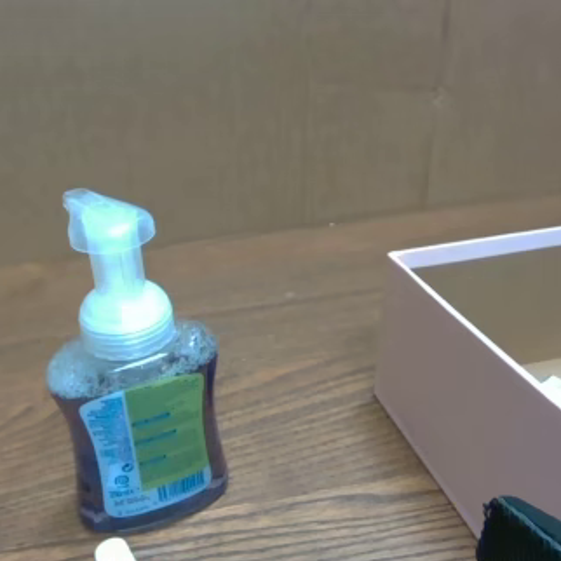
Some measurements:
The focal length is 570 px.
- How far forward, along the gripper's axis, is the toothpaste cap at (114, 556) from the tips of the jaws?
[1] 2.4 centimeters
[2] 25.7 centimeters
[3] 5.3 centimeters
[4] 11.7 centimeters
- [4]
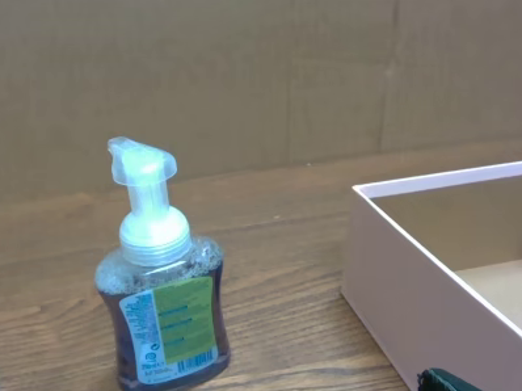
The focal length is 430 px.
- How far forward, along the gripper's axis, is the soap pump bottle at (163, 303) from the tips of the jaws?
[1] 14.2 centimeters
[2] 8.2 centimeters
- [1]
